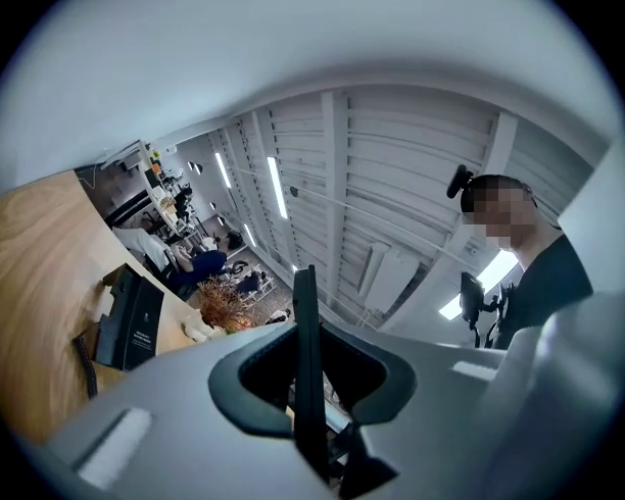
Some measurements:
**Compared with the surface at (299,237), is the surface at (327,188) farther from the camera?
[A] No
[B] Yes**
[A]

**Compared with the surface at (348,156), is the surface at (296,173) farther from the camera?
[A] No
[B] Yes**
[B]

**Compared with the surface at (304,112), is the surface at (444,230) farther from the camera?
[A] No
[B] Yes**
[A]

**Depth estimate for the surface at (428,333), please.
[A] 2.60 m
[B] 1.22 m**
[A]

